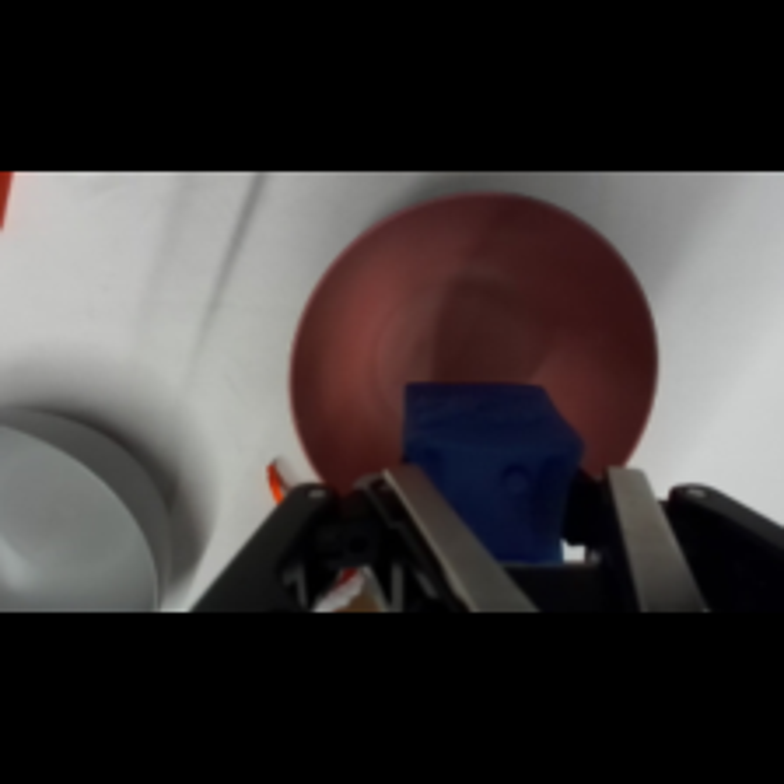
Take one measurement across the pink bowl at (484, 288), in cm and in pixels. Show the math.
Physical size ≈ 16.9 cm
Opposite edges: (296, 348), (652, 328)
Size in pixels = √((652 − 296)² + (348 − 328)²) = 357 px
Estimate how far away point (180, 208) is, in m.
0.23
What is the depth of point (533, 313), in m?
0.25
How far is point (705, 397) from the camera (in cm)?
27.2
